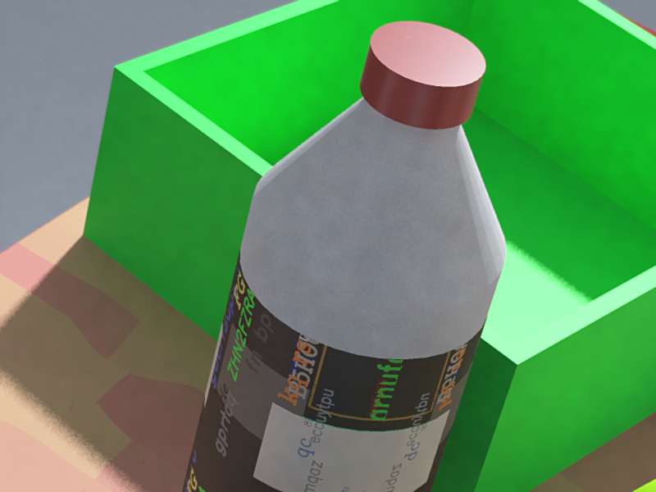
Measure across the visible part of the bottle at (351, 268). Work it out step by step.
Actual size ≈ 6.8 cm
Opposite edges: (242, 242), (491, 302)
Size in pixels = √((491 - 242)² + (302 - 242)²) = 256 px
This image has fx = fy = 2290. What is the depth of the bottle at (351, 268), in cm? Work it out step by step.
Depth = focal length × actual size / size in pixels = 2290 × 6.8 / 256 = 60.8 cm
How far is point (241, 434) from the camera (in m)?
0.623
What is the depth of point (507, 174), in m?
0.870
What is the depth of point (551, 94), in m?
0.875
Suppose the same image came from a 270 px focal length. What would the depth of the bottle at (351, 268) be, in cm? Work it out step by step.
Depth = focal length × actual size / size in pixels = 270 × 6.8 / 256 = 7.2 cm
